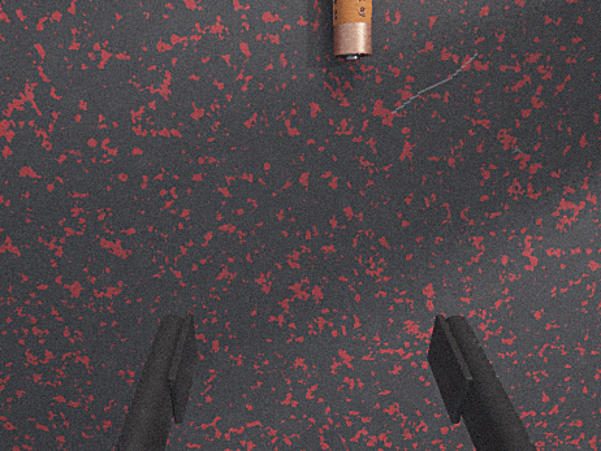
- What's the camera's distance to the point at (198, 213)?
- 0.185 metres.
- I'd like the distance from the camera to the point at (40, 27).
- 0.161 metres.
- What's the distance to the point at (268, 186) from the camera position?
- 0.184 metres.
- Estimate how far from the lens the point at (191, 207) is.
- 0.184 metres.
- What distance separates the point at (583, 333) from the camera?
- 0.216 metres.
